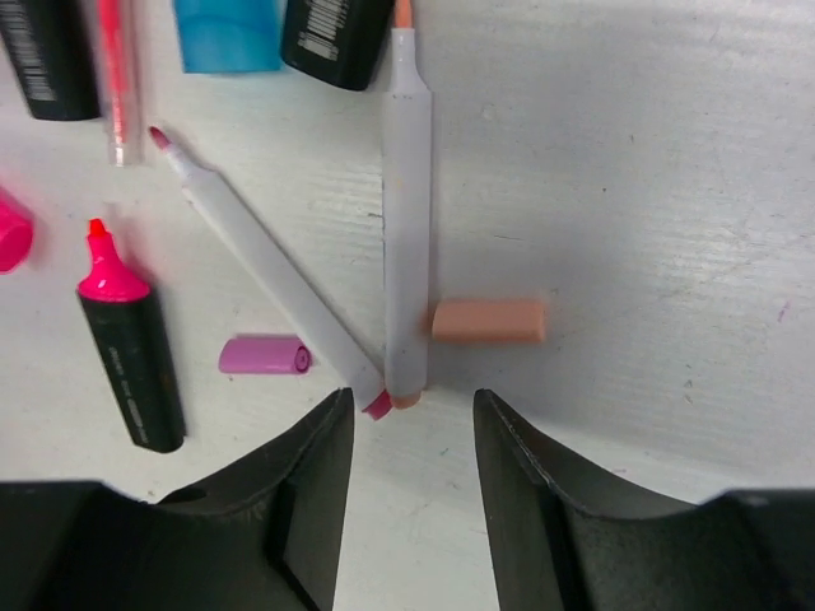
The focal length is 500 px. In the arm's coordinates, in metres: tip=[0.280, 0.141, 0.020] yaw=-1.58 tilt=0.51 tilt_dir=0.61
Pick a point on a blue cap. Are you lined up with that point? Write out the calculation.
Blue cap: pixel (227, 37)
Going straight down, the gripper lands at: (416, 368)
Error right in the picture ≈ -0.048 m
Error up in the picture ≈ 0.090 m
Picture right, in the arm's axes = (cos(yaw), sin(yaw)) = (cos(-1.58), sin(-1.58)) = (-0.009, -1.000)
Picture up, in the arm's axes = (-sin(yaw), cos(yaw)) = (1.000, -0.009)
Move = error right × picture right + error up × picture up = -0.048 × (-0.009, -1.000) + 0.090 × (1.000, -0.009) = (0.090, 0.047) m
New position = tip + move = (0.280, 0.141) + (0.090, 0.047) = (0.370, 0.188) m
Distance to move = √(0.090² + 0.047²) = 0.102 m
Lined up (within 0.02 m)? 0.102 ≥ 0.02, so no
